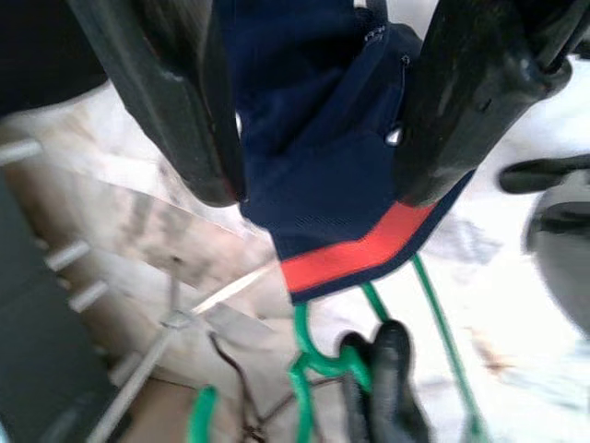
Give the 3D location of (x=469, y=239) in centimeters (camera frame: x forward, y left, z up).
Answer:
(91.4, -44.0, -3.0)

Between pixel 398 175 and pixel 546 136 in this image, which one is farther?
pixel 546 136

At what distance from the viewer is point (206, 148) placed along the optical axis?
0.224 ft

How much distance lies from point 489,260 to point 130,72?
1012 mm

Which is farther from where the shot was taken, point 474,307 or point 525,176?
point 474,307

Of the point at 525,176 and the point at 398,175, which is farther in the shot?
the point at 525,176

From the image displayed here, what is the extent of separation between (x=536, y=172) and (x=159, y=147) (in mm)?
869

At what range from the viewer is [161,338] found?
3.161 feet

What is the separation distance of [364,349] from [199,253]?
1.110 m

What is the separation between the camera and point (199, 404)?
0.146m

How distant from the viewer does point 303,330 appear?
0.602 feet

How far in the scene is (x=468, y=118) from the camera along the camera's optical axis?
0.065m

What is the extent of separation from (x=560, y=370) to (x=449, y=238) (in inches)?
19.29

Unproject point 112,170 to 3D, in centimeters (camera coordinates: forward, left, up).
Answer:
(120.0, 58.6, 18.5)

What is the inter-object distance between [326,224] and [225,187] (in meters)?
0.093

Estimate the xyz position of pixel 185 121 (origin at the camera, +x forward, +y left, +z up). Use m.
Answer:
(0.062, 0.018, 0.018)

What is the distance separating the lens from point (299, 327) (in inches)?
7.28

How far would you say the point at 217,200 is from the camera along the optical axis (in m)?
0.092

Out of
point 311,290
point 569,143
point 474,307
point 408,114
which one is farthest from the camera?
point 474,307

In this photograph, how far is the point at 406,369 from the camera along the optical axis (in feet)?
0.579

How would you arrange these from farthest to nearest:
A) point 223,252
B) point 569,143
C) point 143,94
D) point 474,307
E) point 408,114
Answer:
point 223,252 > point 474,307 > point 569,143 > point 408,114 > point 143,94

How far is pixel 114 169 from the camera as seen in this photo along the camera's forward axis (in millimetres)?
1197

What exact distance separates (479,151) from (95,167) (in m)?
1.354
